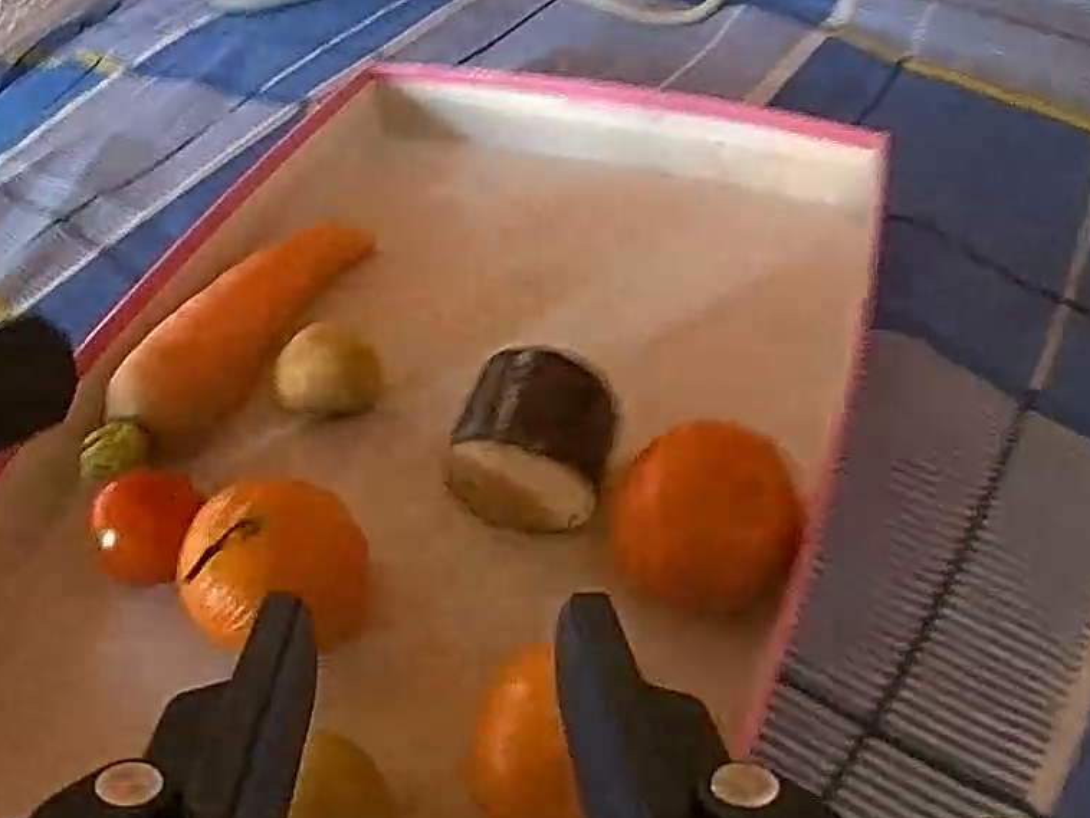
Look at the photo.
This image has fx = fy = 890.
If a text caption were centered exactly between the small tan round fruit at (328, 373) and the orange at (705, 509), on which side of the caption would the orange at (705, 509) be: right or left? right
Which way would you flick the orange at (705, 509), right or left from the camera's view, to shrink its gap to the small tan round fruit at (328, 373)? left
If the photo were rotated 90 degrees clockwise, which would be further right: the small tan round fruit at (328, 373) or the orange at (705, 509)? the small tan round fruit
